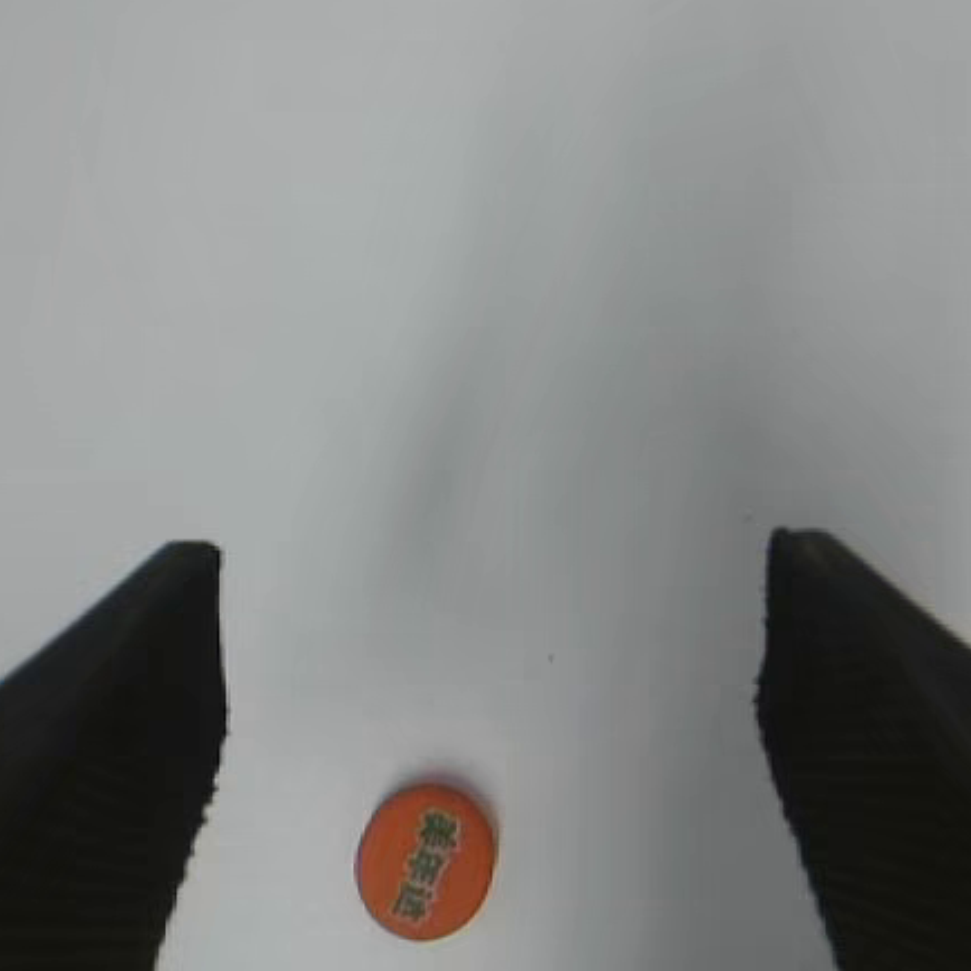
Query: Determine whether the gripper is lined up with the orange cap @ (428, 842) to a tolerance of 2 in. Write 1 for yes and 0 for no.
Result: 0
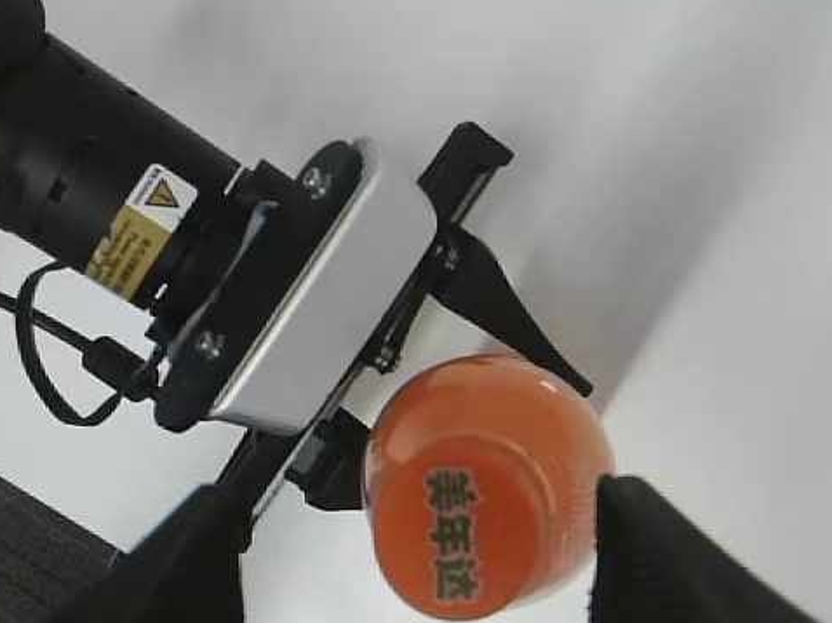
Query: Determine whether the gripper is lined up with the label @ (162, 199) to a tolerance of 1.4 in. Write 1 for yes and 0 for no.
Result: 0
